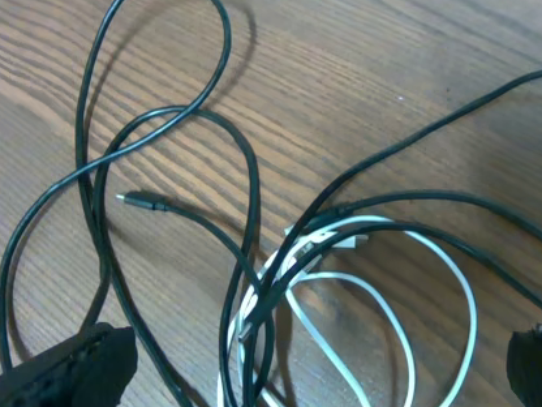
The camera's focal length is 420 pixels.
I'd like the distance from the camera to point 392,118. about 0.254 meters
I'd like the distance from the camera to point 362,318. about 0.218 meters
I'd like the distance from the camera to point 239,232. about 0.249 meters
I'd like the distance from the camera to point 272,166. about 0.259 meters
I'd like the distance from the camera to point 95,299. about 0.253 meters
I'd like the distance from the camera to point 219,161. about 0.268 meters
